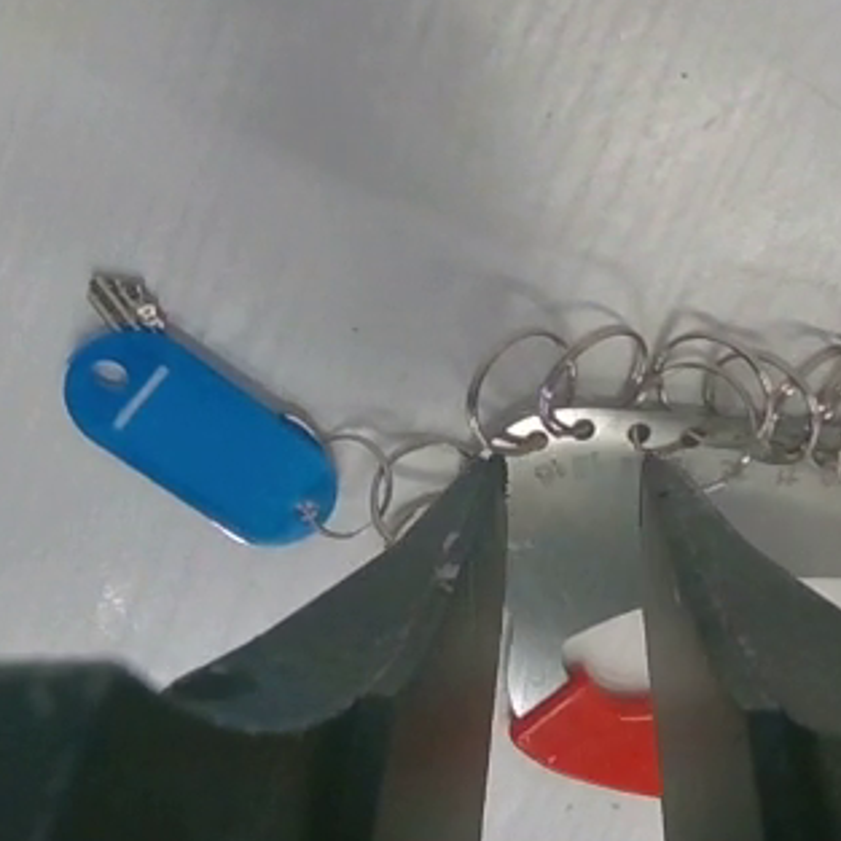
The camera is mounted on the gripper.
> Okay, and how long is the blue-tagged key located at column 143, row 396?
Estimated 4.7 cm.
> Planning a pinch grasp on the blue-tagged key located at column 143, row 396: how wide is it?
About 2.2 cm, judging by the image.
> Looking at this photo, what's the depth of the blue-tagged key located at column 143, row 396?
16.8 cm, roughly.
